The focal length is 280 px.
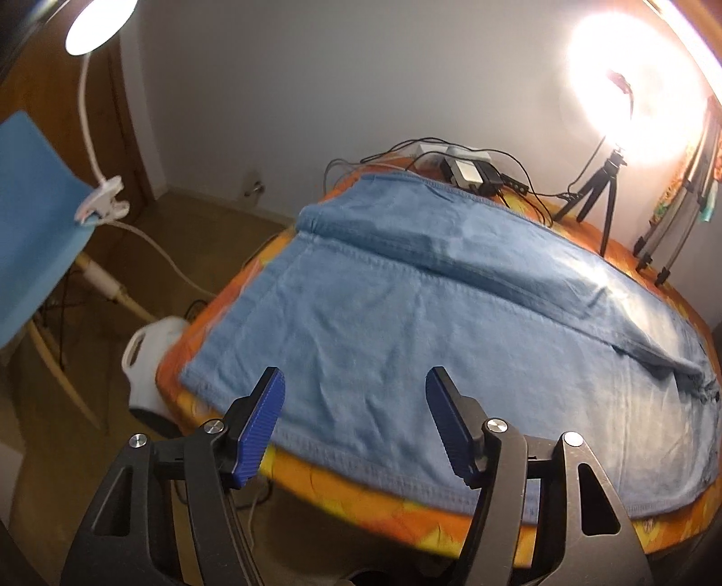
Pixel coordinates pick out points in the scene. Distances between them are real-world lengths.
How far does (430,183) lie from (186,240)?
91.1 cm

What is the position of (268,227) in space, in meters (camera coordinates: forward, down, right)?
(0.949, -0.260, -0.320)

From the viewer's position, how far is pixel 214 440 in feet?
0.214

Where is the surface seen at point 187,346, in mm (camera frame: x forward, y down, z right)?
(236, 46, -167)

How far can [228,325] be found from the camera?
0.253 m

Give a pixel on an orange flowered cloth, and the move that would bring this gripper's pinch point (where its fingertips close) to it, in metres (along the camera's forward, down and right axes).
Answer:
(403,517), offset (0.017, 0.117, 0.033)

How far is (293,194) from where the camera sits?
83.9 centimetres

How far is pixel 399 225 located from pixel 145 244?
1123 millimetres

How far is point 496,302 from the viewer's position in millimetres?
271

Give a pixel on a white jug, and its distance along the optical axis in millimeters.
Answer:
(149, 356), 347 millimeters

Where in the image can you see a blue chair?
[32, 235]

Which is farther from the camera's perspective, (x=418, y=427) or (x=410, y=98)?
(x=410, y=98)

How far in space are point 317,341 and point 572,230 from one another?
507 mm

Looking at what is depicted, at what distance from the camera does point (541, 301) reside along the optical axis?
266 millimetres

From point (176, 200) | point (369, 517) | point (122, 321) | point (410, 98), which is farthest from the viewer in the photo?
point (176, 200)

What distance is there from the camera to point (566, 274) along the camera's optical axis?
0.276 m

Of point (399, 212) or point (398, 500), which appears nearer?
point (398, 500)

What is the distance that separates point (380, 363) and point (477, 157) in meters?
0.454

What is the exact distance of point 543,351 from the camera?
0.768 feet

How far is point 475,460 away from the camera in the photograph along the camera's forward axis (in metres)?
0.063
